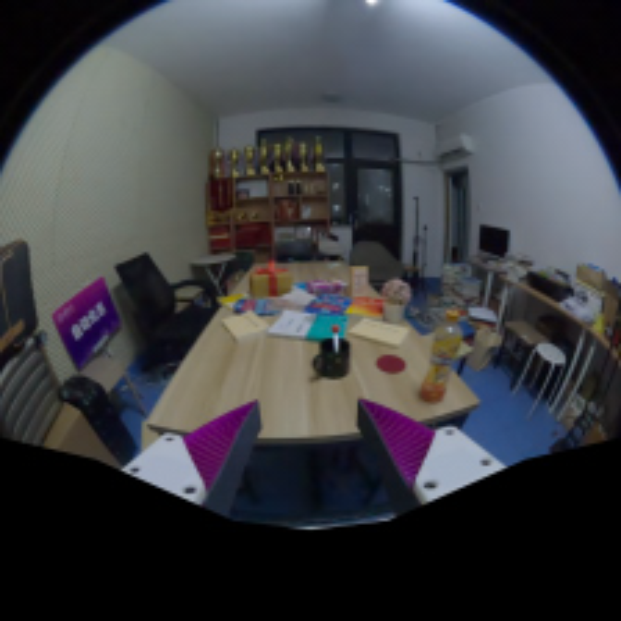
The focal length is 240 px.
Which is nearest the camera out of the long wooden table @ column 278, row 383 and the monitor @ column 494, row 245? long wooden table
Quick one: depth of the orange-topped container @ column 439, row 353? Report lengths in meters. 0.45
Need depth of point column 386, row 328 from the camera. Report lengths in meters. 0.85
dist point column 489, row 444 to the monitor @ column 494, row 245? Report lengths in meters. 2.32
farther from camera: point column 456, row 298 or point column 439, row 245? point column 439, row 245
Estimate the camera's range to point column 170, row 140. Report lengths in meters. 1.85
Quick one: depth of point column 444, row 176? Report lengths in meters. 3.33
Relative to the camera, is point column 489, row 444 farther off than point column 422, row 298? Write 1 for yes and 0 for no. 0
